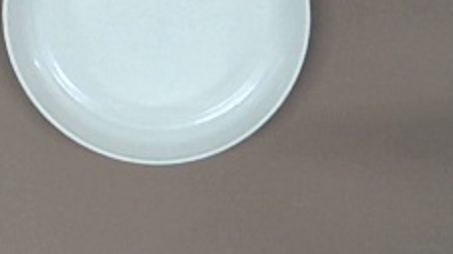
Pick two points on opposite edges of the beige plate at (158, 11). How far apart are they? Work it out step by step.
True size ≈ 19.9 cm
Edges: (3, 15), (311, 15)
Apparent size = 311 - 3 = 308 px
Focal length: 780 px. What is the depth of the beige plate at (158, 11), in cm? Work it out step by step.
Distance = focal length * true size / apparent size = 780 * 19.9 / 308 = 50.4 cm
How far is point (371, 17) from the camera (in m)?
0.524
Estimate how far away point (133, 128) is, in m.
0.543
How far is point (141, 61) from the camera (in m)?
0.534
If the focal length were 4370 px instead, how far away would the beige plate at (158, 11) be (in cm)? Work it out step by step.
Distance = focal length * true size / apparent size = 4370 * 19.9 / 308 = 282.3 cm
